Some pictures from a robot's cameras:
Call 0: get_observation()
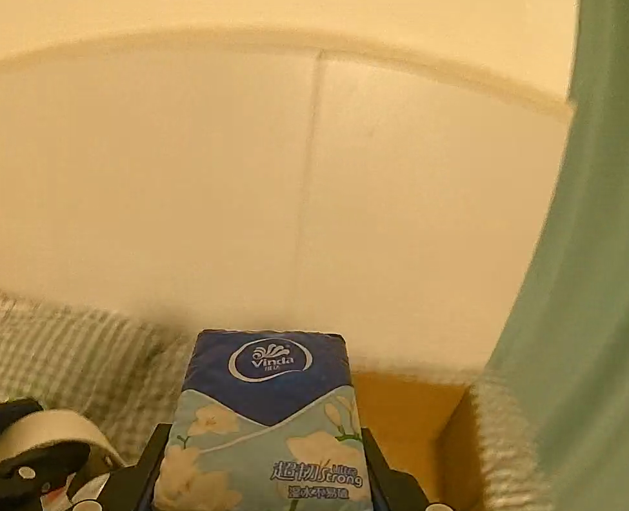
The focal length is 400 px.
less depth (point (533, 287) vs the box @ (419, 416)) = box @ (419, 416)
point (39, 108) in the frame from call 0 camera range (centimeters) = 42.7
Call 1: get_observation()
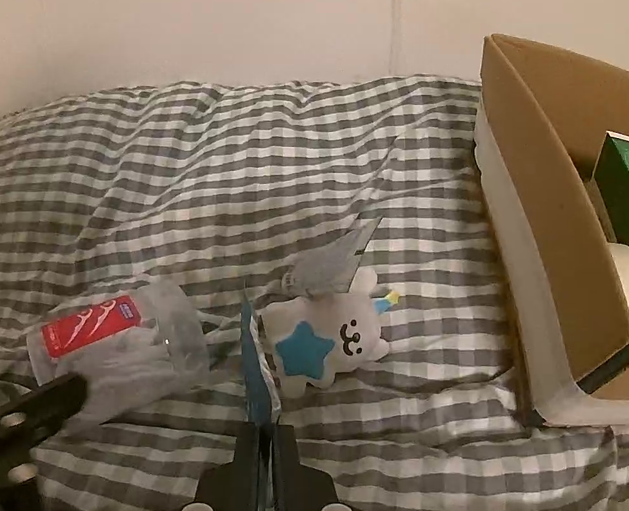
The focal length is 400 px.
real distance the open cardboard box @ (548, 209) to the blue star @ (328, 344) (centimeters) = 12.3
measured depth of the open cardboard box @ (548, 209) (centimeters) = 15.8
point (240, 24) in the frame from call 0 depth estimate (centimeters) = 39.7
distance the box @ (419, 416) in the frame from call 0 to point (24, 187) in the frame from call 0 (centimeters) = 62.2
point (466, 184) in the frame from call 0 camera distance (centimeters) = 46.4
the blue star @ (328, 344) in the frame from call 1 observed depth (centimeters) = 18.8
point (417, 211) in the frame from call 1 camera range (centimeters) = 26.8
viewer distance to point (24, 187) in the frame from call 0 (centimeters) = 47.6
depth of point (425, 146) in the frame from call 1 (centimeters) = 29.6
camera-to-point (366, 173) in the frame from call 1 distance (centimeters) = 29.8
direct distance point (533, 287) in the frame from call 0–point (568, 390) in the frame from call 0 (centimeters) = 33.3
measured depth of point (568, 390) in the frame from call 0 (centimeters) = 67.5
